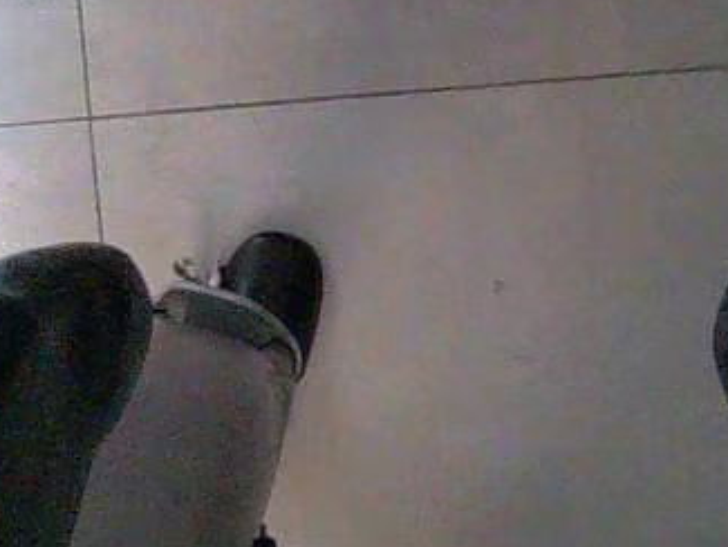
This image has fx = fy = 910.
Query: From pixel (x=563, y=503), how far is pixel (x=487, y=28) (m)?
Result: 0.33
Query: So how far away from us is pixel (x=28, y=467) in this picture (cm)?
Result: 7
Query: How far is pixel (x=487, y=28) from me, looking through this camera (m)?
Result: 0.60
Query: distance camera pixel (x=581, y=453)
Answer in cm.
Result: 64
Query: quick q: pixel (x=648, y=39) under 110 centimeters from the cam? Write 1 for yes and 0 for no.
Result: 1
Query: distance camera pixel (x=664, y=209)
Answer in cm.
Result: 62
